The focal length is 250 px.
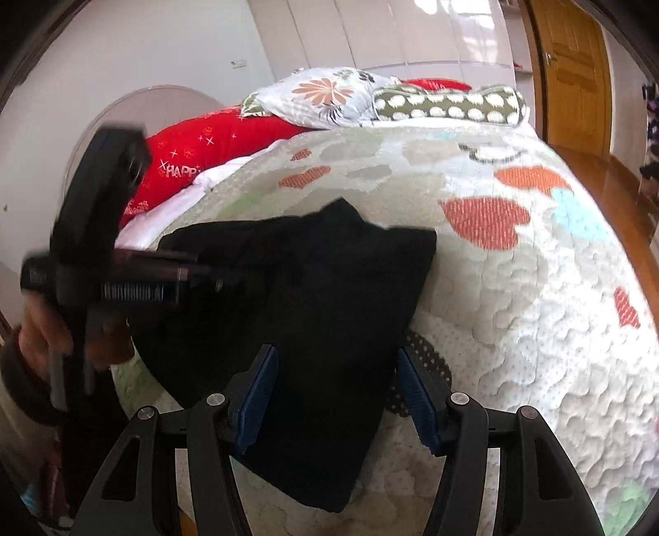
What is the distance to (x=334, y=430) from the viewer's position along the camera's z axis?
0.367ft

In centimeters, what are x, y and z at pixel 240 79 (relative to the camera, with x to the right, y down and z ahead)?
(-81.9, -177.6, 155.0)

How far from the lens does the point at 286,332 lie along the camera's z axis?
15.7 cm

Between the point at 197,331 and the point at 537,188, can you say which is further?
the point at 537,188

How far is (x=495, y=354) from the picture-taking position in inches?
4.86

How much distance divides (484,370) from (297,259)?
0.524 feet

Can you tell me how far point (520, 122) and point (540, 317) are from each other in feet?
2.02

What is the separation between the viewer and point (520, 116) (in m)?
0.39

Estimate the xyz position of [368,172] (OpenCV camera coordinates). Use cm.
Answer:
(4.8, -16.5, 34.7)

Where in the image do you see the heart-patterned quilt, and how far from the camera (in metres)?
(515, 289), 0.149 metres

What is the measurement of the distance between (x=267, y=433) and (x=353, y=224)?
0.18m

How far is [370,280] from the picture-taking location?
168mm

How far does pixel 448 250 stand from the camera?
191mm

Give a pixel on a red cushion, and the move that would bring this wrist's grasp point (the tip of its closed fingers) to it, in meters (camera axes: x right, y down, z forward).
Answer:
(214, 144), offset (-0.392, -0.490, 0.538)

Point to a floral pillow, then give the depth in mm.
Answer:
(325,95), 615 mm

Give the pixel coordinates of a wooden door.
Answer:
[577,70]

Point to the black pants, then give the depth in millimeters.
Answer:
(313, 313), 162 millimeters

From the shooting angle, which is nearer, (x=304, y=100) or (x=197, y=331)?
(x=197, y=331)

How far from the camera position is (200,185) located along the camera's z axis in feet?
2.24

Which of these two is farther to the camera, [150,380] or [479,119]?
[479,119]

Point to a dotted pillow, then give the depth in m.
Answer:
(449, 105), 0.469 m

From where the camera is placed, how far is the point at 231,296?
190 millimetres

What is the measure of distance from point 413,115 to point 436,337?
0.62 meters
